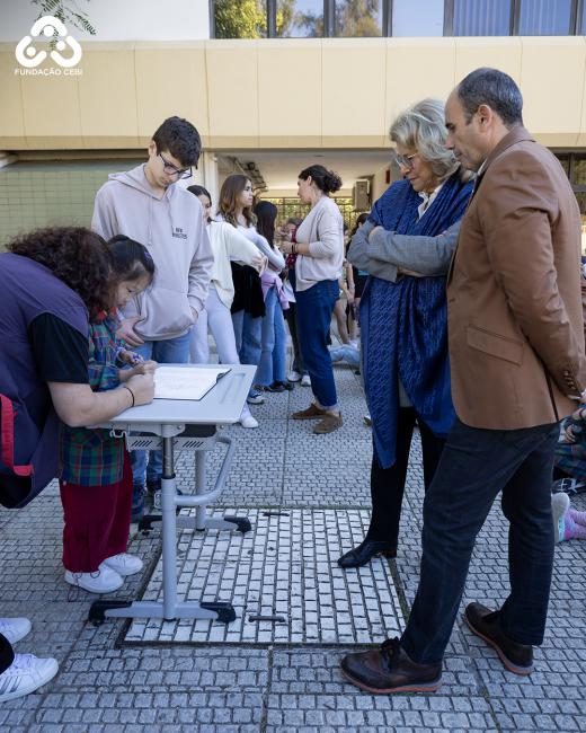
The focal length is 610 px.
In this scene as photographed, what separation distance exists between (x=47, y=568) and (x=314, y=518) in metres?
1.38

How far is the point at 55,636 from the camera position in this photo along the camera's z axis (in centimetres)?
240

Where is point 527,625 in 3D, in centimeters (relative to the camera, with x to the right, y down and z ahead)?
(84, 93, 218)

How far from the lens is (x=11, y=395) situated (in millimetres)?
1934

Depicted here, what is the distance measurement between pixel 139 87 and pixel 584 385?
28.1 ft

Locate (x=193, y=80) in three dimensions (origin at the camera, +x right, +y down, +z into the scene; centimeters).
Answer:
(-143, -410, 872)

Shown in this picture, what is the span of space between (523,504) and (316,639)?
959mm

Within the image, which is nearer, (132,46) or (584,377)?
(584,377)

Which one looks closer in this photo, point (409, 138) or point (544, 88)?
point (409, 138)

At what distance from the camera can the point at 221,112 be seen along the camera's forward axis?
29.0 ft

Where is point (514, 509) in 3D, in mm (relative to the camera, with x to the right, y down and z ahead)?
(773, 498, 2121)

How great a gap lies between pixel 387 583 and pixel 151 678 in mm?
1114

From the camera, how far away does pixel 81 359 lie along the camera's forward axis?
200 cm

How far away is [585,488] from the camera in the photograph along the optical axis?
3770mm

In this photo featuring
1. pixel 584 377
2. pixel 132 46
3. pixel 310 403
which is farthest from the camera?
pixel 132 46

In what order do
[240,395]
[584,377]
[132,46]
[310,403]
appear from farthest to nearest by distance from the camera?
1. [132,46]
2. [310,403]
3. [240,395]
4. [584,377]

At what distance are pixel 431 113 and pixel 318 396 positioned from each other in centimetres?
294

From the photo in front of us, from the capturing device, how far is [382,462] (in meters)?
2.68

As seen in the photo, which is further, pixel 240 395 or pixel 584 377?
pixel 240 395

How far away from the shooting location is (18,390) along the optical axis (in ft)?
6.45

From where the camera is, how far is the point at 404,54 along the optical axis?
344 inches

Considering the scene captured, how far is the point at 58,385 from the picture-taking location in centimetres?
199

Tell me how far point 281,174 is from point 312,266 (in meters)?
8.85
